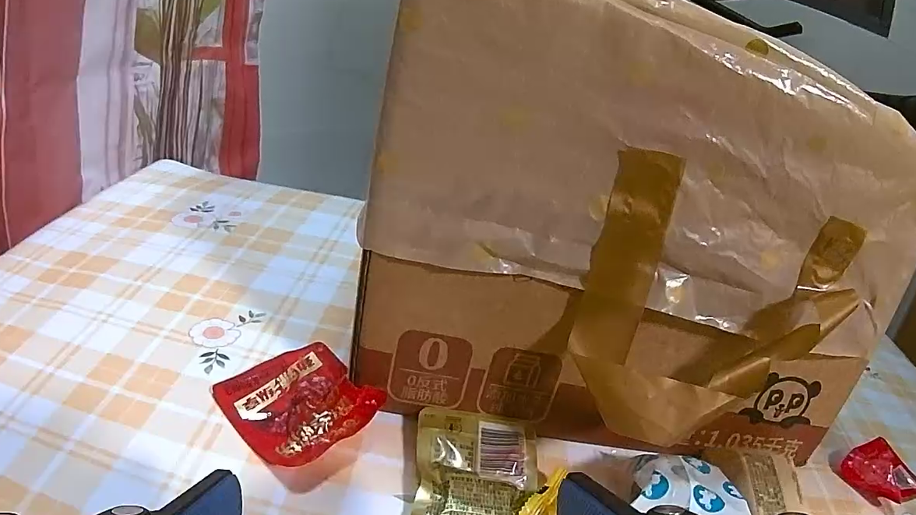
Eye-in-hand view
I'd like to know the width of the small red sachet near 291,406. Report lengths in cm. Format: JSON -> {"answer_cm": 6.3}
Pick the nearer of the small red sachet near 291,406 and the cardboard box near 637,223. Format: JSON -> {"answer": "cardboard box"}
